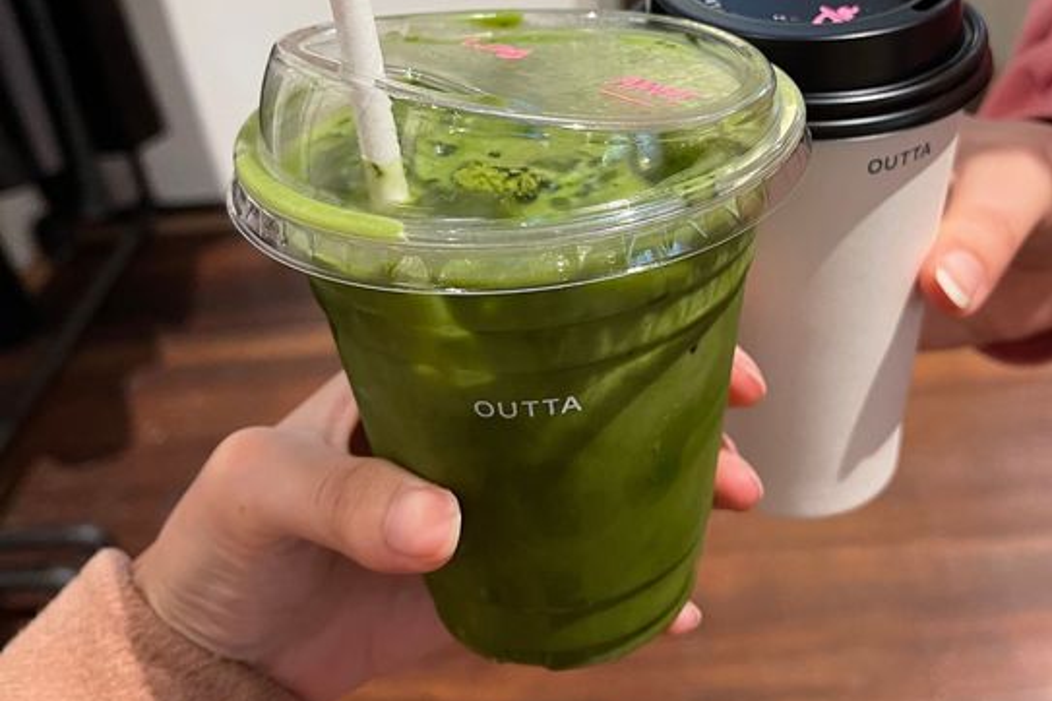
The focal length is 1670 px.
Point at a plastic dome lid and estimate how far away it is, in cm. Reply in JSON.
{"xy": [516, 148], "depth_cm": 30.6}
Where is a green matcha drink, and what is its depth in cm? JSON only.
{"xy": [539, 291], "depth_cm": 29.0}
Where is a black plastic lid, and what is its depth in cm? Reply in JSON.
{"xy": [837, 22], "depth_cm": 34.5}
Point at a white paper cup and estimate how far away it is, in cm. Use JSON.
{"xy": [849, 196], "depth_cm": 34.4}
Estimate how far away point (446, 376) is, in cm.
30.2
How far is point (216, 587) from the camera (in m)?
0.36
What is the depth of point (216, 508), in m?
0.34
